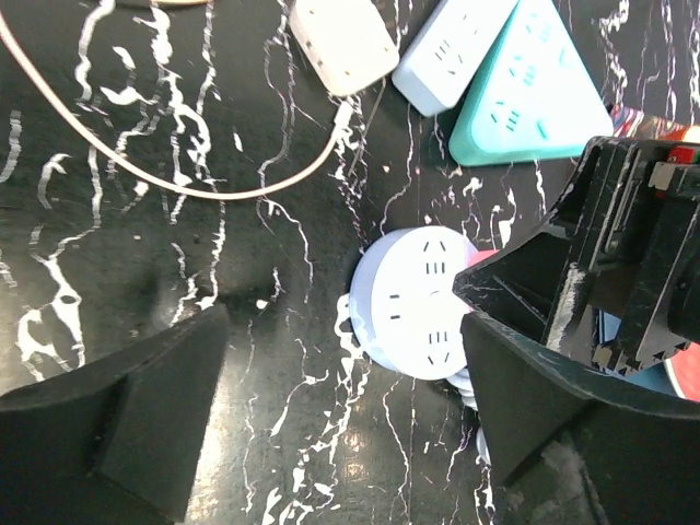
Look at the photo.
[INFO] end effector lateral offset to the socket at (x=533, y=104) (cm; positive means right): +13.6
[INFO] fingers to the plug at (x=346, y=43) forward along the approach axis (cm): 19.5
[INFO] remaining end effector advance to the socket at (x=533, y=104) (cm): 21.5
